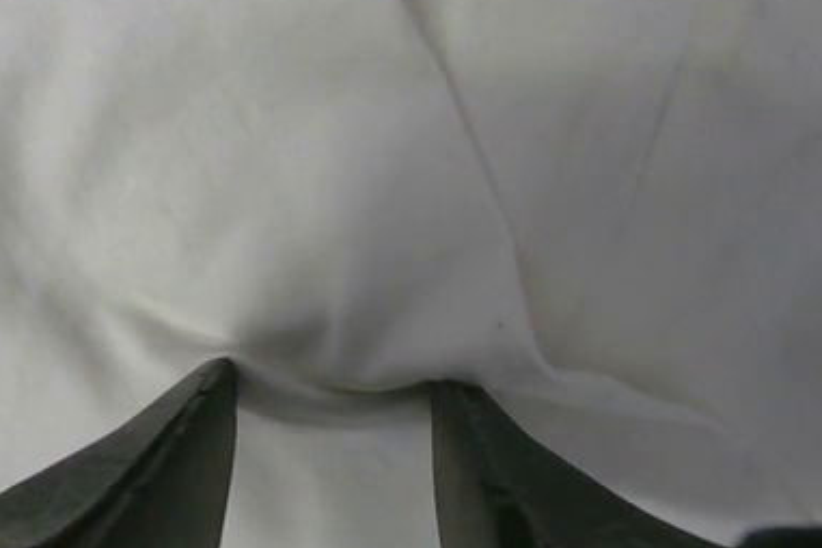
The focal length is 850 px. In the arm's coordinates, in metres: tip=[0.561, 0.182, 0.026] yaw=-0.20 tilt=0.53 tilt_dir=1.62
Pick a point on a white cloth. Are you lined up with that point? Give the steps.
White cloth: pixel (594, 93)
Spot straight below the gripper: (334, 367)
Gap right in the picture ~ 0.041 m
Gap up in the picture ~ 0.050 m
Picture right, in the arm's axes = (cos(yaw), sin(yaw)) = (cos(-0.20), sin(-0.20)) = (0.980, -0.199)
Picture up, in the arm's axes = (-sin(yaw), cos(yaw)) = (0.199, 0.980)
Move = gap right * picture right + gap up * picture up = 0.041 * (0.980, -0.199) + 0.050 * (0.199, 0.980) = (0.050, 0.041) m
Target = tip + move = (0.561, 0.182) + (0.050, 0.041) = (0.611, 0.223) m
Length of the move = sqrt(0.050**2 + 0.041**2) = 0.065 m
Lined up (within 0.02 m)? 0.065 >= 0.02, so no
